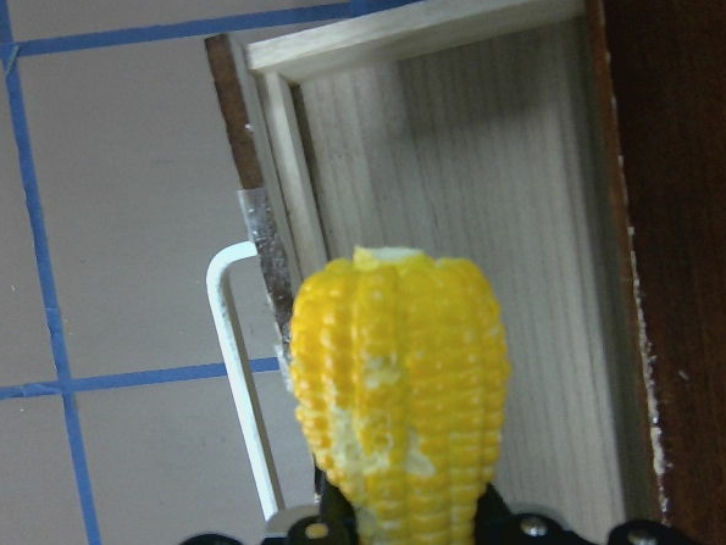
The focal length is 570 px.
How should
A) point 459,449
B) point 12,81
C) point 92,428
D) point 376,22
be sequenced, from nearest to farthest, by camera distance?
1. point 459,449
2. point 376,22
3. point 12,81
4. point 92,428

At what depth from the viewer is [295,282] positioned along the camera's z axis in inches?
8.95

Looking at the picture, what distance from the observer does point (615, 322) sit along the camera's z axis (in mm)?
284

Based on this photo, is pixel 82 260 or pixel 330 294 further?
pixel 82 260

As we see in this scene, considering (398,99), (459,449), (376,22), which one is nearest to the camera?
(459,449)

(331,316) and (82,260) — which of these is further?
(82,260)

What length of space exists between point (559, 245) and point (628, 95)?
0.10m

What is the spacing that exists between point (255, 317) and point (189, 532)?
0.582ft

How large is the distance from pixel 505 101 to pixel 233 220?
21.1 centimetres

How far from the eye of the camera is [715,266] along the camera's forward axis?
19.6cm

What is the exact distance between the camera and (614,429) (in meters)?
0.29

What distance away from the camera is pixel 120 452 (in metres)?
0.42

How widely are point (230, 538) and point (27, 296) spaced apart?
0.37m

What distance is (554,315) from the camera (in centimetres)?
28.6

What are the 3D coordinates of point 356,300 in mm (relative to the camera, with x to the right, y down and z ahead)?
(-1, 6, 117)

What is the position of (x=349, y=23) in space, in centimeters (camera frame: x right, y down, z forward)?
(-0.5, -9.6, 21.9)

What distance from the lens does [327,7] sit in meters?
0.39

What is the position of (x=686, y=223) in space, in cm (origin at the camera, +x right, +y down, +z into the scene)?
(11.0, -1.7, 19.4)

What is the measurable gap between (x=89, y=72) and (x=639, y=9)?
0.35 m

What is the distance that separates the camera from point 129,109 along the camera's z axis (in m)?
0.39

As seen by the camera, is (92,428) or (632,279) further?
(92,428)

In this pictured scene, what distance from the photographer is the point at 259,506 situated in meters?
0.43

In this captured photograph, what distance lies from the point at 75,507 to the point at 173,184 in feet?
0.85
